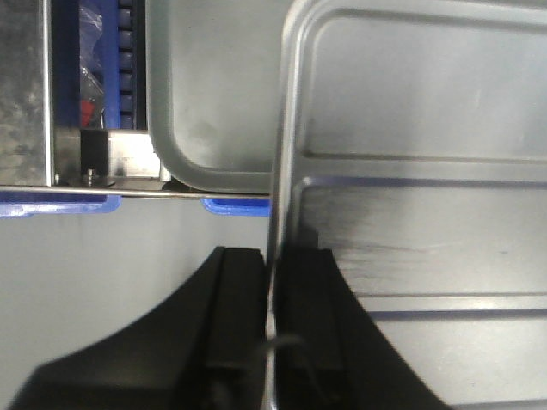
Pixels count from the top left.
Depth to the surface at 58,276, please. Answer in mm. Roughly 1004 mm.
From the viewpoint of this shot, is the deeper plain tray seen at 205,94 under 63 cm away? Yes.
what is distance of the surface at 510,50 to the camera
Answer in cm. Its depth is about 12.3 cm.
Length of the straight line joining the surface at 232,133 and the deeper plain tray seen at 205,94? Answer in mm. Looks like 29 mm.
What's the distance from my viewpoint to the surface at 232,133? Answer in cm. Roughly 26.5 cm from the viewpoint.
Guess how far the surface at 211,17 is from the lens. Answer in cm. 24.9 cm from the camera.
